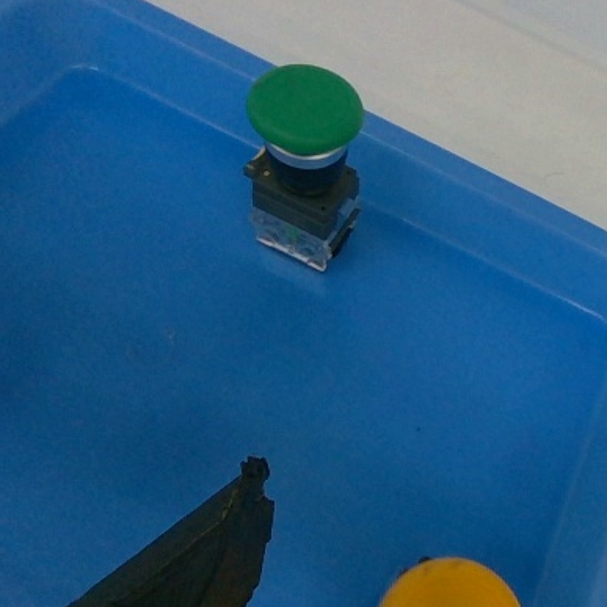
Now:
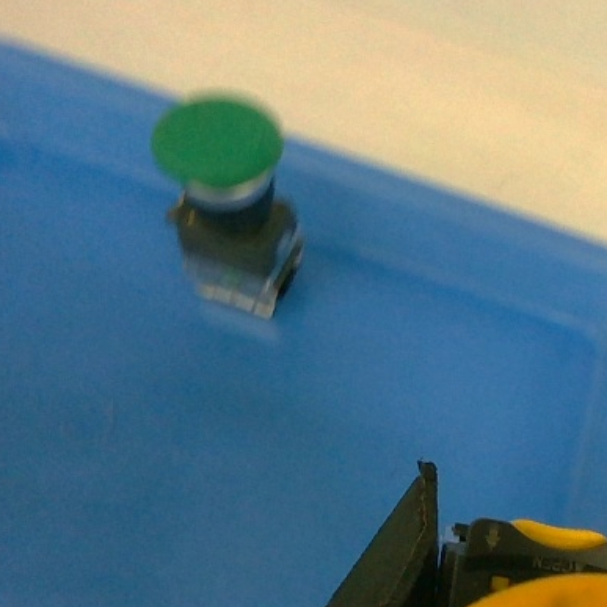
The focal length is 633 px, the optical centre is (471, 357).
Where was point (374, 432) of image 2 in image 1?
[403, 390]
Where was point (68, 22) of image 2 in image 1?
out of view
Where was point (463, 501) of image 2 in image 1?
[476, 463]
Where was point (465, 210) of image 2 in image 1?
[511, 198]
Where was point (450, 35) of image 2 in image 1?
[516, 24]
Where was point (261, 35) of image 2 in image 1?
[337, 2]
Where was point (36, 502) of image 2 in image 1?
[100, 410]
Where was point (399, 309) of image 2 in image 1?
[438, 282]
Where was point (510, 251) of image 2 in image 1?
[548, 242]
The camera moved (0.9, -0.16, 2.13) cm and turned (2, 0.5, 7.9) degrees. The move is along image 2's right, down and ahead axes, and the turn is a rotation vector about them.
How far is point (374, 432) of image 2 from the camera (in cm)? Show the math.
In image 1: (403, 390)
Lens distortion: small
With the camera's turn undone = (403, 390) rotated by (-2, -0.5, -7.9) degrees = (404, 422)
Shift in x = 404 − 374 = 30 px
Pixels from centre = 404 − 471 = -67 px
Depth = (focal length × move right − pixels from centre × move ahead) ÷ shift = (633 × 0.9 − (-67) × 2.13) ÷ 30 = (569.7 − (-142.71)) ÷ 30 = 712.41 ÷ 30 = 23.7 cm
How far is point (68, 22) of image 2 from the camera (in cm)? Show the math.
In image 1: out of view, so can't triangulate
Depth by eye ≈ 32.1 cm
